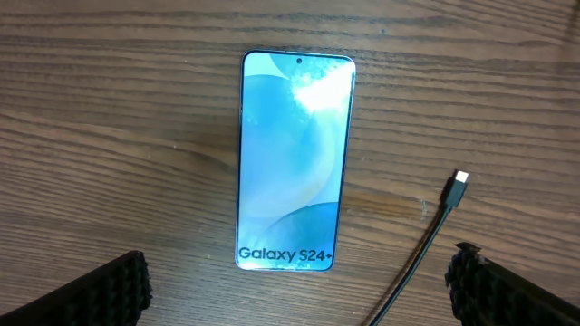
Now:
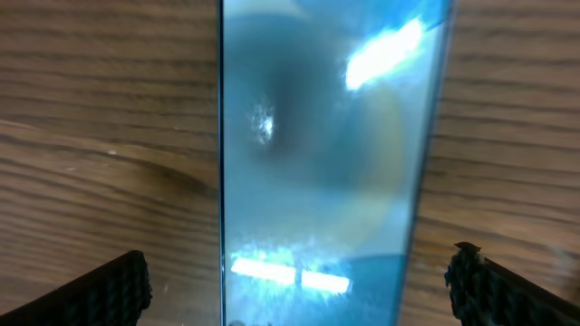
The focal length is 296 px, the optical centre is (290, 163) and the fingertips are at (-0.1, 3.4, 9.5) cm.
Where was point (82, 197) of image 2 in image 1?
[154, 173]
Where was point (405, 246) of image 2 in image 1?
[339, 198]
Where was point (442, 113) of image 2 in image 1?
[356, 126]
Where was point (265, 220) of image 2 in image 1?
[262, 185]
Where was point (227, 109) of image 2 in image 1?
[243, 126]
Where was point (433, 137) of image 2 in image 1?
[353, 138]
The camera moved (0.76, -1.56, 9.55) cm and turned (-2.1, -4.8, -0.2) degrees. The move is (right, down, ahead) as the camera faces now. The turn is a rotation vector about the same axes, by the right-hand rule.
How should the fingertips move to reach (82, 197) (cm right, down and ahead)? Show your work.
Match in image 1: (154, 173)
Lens distortion: small
Without the rotation = (154, 173) rotated by (2.1, 4.8, 0.2) degrees = (183, 162)
Disparity in x = 183 − 82 = 101 px
Pixels from centre = 183 − 290 = -107 px
Depth = (focal length × move right − pixels from centre × move ahead) ÷ disparity = (296 × 0.76 − (-107) × 9.55) ÷ 101 = (224.96 − (-1021.85)) ÷ 101 = 1246.81 ÷ 101 = 12.3 cm
Right of the camera ≈ -8.8 cm
Down from the camera ≈ 1.4 cm
From the fingertips = (right, down, depth) − fingertips = (-8.8, 1.4, 12.3) − (-0.1, 3.4, 9.5) = (-8.7, -2.0, 2.8) cm
Between the fingers? no
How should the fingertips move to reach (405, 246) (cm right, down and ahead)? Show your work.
Match in image 1: (339, 198)
Lens distortion: small
Without the rotation = (339, 198) rotated by (2.1, 4.8, 0.2) degrees = (365, 188)
Disparity in y = 188 − 246 = -58 px
Pixels from centre = 188 − 163 = 25 px
Depth = (focal length × move down − pixels from centre × move ahead) ÷ disparity = (296 × (-1.56) − 25 × 9.55) ÷ (-58) = (-461.76 − 238.75) ÷ (-58) = -700.51 ÷ (-58) = 12.1 cm
Right of the camera = (x − centre x) × depth ÷ focal length = (405 − 290) × 12.1 ÷ 296 = 4.7 cm
Down from the camera = (y − centre y) × depth ÷ focal length = (246 − 163) × 12.1 ÷ 296 = 3.4 cm
From the fingertips = (right, down, depth) − fingertips = (4.7, 3.4, 12.1) − (-0.1, 3.4, 9.5) = (4.8, 0.0, 2.6) cm
Between the fingers? no
